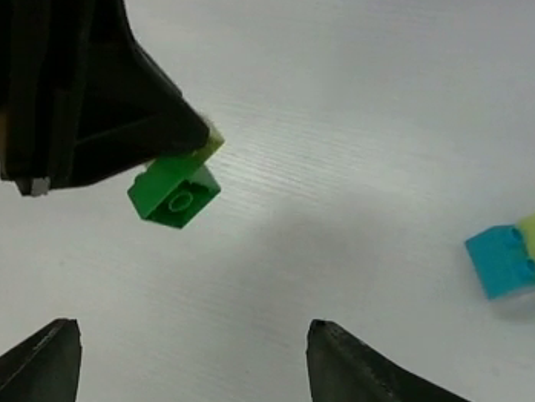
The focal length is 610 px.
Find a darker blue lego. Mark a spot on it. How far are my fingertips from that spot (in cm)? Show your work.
Where the fingertips would meet: at (191, 332), depth ~ 14.9 cm
Darker blue lego: at (505, 264), depth ~ 28.3 cm
Ahead = object depth - fingertip depth = 28.3 - 14.9 = 13.4 cm
Right of the fingertips ~ 14.8 cm
Down from the fingertips ~ -1.3 cm
Distance = sqrt(ahead**2 + right**2 + down**2) = sqrt(13.4**2 + 14.8**2 + (-1.3)**2) = 20.0 cm
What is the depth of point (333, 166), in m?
0.36
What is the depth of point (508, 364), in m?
0.30
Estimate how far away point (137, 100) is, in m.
0.24
